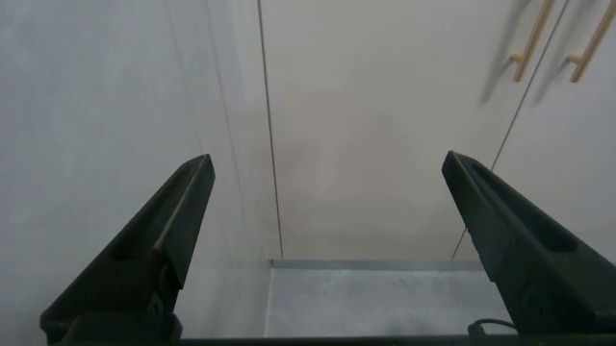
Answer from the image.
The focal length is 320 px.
Find which of point 234,16 and point 437,127 lies farther from the camera. Answer in a sentence.

Of point 234,16 and point 437,127, the more remote from the camera is point 437,127.

Estimate the true distance between point 25,158 and point 437,127. Answer in inches. Roughly is fine. Tell me briefly.

Point 25,158 and point 437,127 are 20in apart.

How far back from point 92,221 is point 263,236 along the optical axis? Answer in inches. Roughly is fine. Tell me briefly.

Relative to point 92,221, point 263,236 is further back by 20in.

From this vantage point, how far off is point 389,234? Answer in inches. Roughly is fine. Tell me briefly.

Point 389,234 is at a depth of 26in.

Tell me the distance between the camera and point 598,117. Answer in inches. Roughly is fine. Answer in a sentence.

From where the picture was taken, point 598,117 is about 19in away.

Measure the straight-line distance from point 92,221 to point 263,236. Answer in inches. Roughly is fine. Tell me briefly.

Measured point to point, point 92,221 and point 263,236 are 20in apart.

distance from camera to point 25,158? Answer in inches. Roughly is fine. Answer in a sentence.

Relative to the camera, point 25,158 sits at a depth of 5in.

